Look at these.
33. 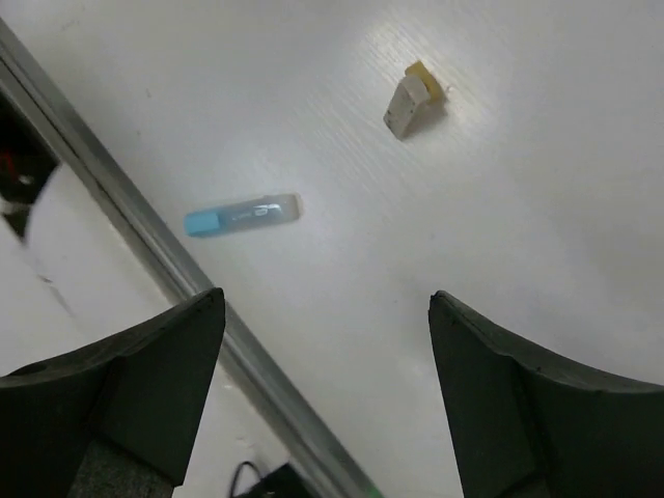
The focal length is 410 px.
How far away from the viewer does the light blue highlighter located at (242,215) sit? It's roughly 36.4 cm from the lens.
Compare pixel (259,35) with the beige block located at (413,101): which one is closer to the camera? Going with the beige block located at (413,101).
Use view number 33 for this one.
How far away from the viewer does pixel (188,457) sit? Looks like 11.7 cm.
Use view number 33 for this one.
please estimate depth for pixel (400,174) Roughly 31.7 cm.
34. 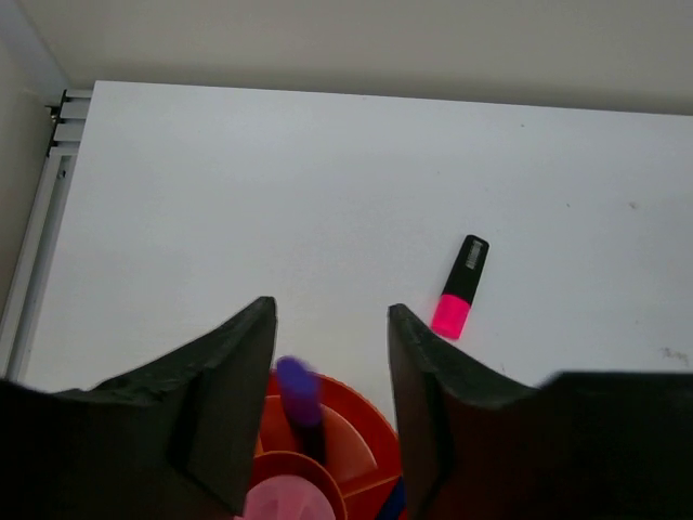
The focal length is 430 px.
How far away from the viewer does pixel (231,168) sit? It's about 40.9 cm away.
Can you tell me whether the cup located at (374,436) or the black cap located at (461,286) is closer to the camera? It looks like the cup is nearer.
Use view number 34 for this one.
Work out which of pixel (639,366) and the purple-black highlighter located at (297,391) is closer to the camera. Pretty sure it's the purple-black highlighter located at (297,391).
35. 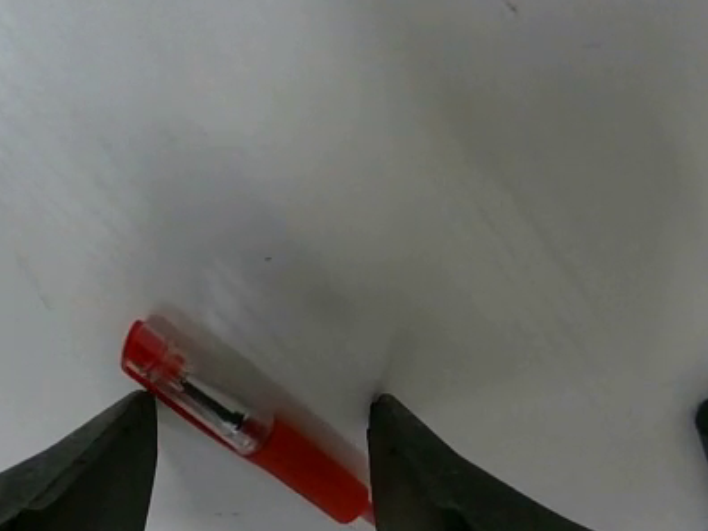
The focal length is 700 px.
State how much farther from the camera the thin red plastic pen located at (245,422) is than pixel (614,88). Estimated 3.0 cm.
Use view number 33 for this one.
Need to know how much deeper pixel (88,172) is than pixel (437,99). Pixel (88,172) is 15.4 cm farther back.
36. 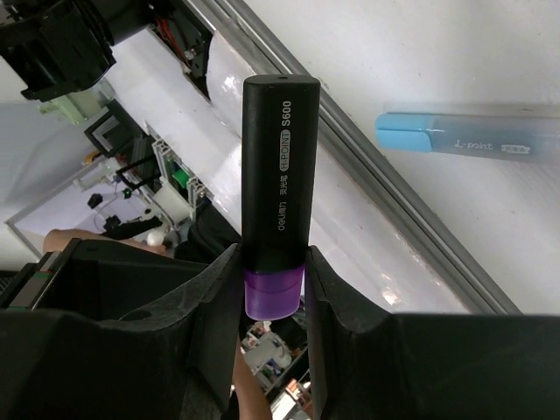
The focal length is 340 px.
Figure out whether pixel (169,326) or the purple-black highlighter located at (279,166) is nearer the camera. It's pixel (169,326).
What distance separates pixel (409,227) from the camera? Estimated at 31.4 cm.
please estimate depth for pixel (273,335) 105.2 cm, roughly.
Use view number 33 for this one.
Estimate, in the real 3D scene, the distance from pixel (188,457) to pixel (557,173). Straight line: 27.3 cm.
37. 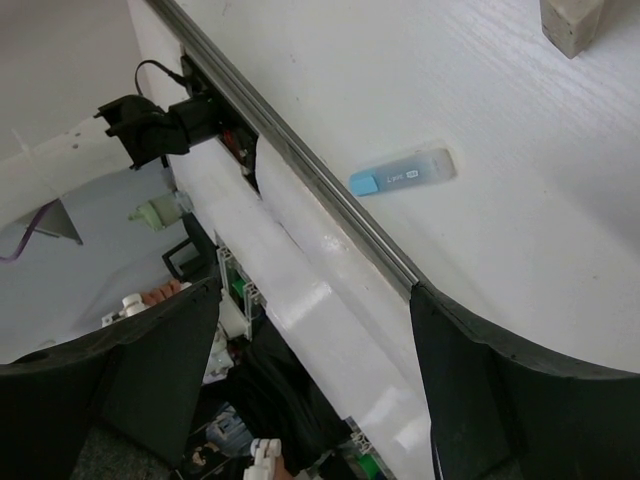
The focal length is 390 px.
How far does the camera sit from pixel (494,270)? Close to 30.0 cm.
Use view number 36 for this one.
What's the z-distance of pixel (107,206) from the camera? Its depth is about 304.1 cm.
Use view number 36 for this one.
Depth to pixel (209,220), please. Roughly 103.6 cm from the viewpoint.
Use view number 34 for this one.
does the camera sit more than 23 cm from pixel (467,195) Yep
